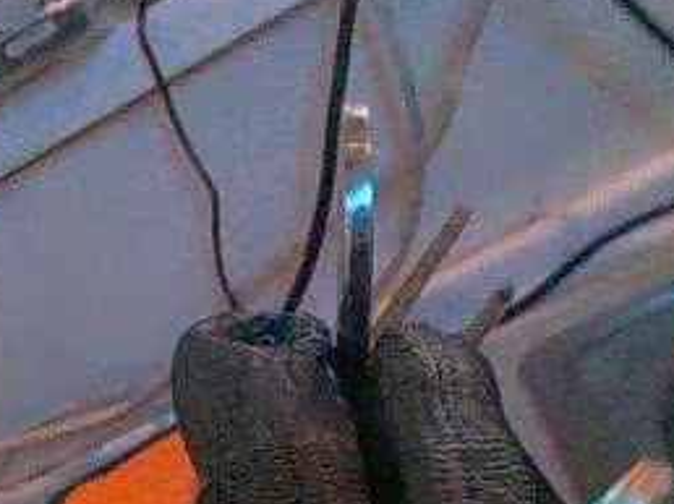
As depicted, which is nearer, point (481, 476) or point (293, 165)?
point (481, 476)

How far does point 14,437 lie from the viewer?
0.577m

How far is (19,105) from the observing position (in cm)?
52.6

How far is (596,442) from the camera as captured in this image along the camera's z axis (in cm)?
42.9

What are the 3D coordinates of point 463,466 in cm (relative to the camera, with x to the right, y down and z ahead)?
(0.9, 1.5, 7.2)

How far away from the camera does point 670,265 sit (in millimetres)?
523

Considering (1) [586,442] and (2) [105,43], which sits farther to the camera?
(2) [105,43]

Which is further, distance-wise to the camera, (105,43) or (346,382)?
(105,43)

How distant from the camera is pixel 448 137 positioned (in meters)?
0.553

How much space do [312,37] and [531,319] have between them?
0.592ft

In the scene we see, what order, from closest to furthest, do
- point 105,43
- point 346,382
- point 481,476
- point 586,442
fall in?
1. point 481,476
2. point 346,382
3. point 586,442
4. point 105,43

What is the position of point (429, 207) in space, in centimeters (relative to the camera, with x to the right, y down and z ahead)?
(4.8, -2.3, 56.3)

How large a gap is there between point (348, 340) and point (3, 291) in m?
0.494

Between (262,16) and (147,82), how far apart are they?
2.56 inches

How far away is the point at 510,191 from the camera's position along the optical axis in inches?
22.15

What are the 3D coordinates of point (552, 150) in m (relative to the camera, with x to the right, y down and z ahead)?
(0.111, -0.052, 0.558)

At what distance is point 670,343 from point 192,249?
0.794ft

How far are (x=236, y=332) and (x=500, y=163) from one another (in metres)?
0.472

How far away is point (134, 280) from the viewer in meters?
0.561

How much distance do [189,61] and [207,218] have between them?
3.22 inches

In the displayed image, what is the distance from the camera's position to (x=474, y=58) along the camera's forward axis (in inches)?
21.38

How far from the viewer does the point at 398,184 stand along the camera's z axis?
0.553m

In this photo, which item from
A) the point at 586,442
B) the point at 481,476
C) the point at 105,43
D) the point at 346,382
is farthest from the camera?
the point at 105,43
